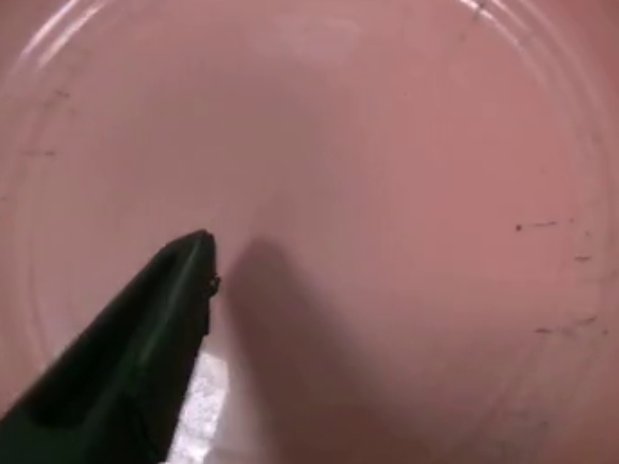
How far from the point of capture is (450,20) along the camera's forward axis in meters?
0.15

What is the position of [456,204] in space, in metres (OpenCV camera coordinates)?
(0.036, -0.007, 0.140)

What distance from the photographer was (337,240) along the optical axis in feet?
0.49

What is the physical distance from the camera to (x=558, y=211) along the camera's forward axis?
0.13 metres

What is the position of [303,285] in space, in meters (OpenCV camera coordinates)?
(-0.001, 0.013, 0.149)

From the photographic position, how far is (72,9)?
0.18 m

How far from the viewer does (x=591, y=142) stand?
0.13 meters

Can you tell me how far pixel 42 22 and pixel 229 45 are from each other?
0.05 m

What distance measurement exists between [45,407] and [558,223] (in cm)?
10.7

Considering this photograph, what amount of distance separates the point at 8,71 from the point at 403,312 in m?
0.13

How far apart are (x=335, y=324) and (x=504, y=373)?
42 millimetres

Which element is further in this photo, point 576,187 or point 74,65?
point 74,65

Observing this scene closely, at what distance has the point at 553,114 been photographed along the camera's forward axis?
0.441ft

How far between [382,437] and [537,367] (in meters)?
0.04

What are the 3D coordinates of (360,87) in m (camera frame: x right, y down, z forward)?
(0.013, -0.037, 0.151)

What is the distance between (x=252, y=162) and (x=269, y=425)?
67mm

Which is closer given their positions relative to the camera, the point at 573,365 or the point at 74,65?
the point at 573,365

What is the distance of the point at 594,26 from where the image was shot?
0.13 metres

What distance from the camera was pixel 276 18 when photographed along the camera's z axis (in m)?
0.16

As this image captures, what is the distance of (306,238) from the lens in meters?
0.15
